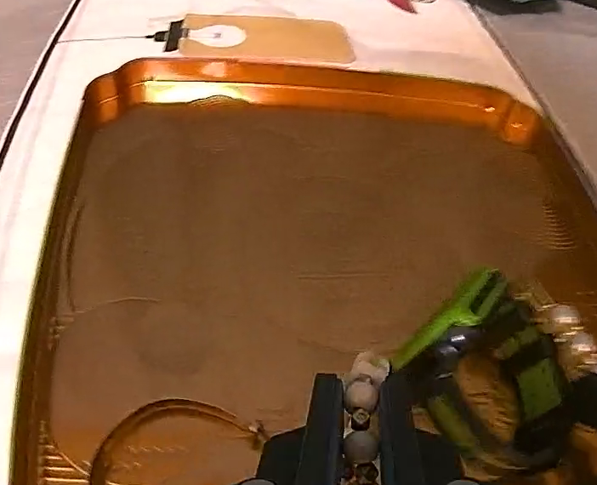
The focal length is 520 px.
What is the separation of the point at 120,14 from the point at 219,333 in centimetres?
25.7

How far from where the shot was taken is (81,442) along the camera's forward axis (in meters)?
0.153

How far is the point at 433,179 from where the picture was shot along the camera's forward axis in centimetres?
25.6

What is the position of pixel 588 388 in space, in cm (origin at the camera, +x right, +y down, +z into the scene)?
(8.7, 4.5, 13.7)

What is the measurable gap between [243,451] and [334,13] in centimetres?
31.0

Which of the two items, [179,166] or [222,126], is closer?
[179,166]

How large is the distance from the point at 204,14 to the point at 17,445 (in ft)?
0.969

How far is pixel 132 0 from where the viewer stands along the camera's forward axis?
0.343 metres

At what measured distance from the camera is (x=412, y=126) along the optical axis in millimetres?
281

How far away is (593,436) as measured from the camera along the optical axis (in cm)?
16.6

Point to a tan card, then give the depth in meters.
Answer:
(273, 41), 0.322 meters

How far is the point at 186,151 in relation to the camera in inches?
9.75

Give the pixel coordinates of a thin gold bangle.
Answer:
[162,445]

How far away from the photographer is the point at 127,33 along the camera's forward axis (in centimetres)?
31.2

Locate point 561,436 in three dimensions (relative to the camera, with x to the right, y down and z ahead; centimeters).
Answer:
(8.5, 6.4, 14.7)

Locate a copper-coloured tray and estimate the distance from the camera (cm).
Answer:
(281,96), 27.9 cm

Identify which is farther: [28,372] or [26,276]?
[26,276]

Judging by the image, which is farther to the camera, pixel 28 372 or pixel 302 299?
pixel 302 299

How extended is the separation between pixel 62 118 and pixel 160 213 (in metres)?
0.091

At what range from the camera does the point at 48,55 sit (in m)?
0.291
